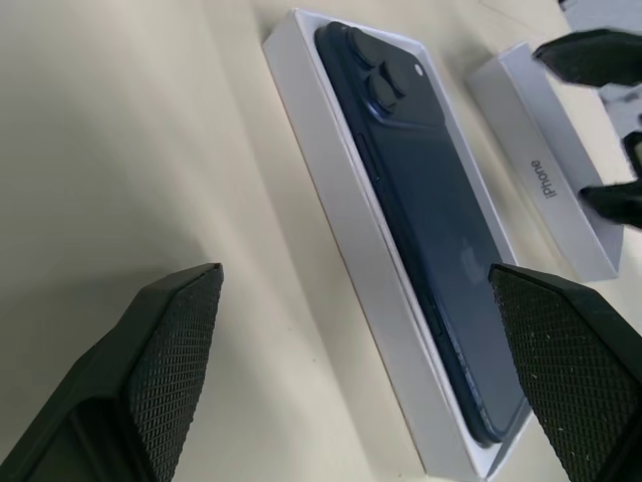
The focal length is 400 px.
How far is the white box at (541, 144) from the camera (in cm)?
32.5
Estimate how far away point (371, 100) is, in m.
0.148
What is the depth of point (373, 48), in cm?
15.8
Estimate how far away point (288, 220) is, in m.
0.144
